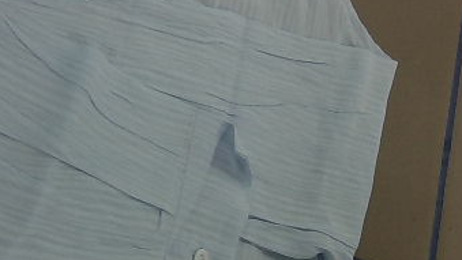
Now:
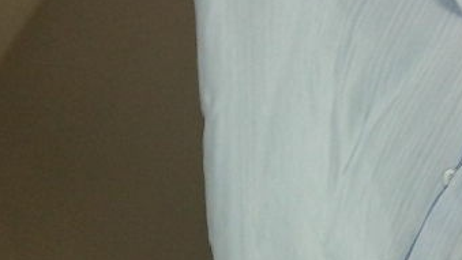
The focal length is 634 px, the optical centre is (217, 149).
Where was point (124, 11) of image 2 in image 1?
out of view
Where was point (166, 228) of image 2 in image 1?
out of view
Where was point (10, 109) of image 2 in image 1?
out of view
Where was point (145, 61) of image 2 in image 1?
out of view
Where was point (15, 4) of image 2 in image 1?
out of view
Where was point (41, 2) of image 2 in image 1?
out of view
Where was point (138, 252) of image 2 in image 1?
out of view
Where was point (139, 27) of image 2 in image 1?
out of view
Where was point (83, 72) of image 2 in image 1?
out of view
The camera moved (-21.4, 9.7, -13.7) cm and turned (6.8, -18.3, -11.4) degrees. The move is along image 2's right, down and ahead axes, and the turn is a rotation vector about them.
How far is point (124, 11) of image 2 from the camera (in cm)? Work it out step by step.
Match in image 1: out of view, so can't triangulate
Estimated depth ≈ 38.4 cm
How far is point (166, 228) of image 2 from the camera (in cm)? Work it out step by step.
Match in image 1: out of view, so can't triangulate
Estimated depth ≈ 38.1 cm
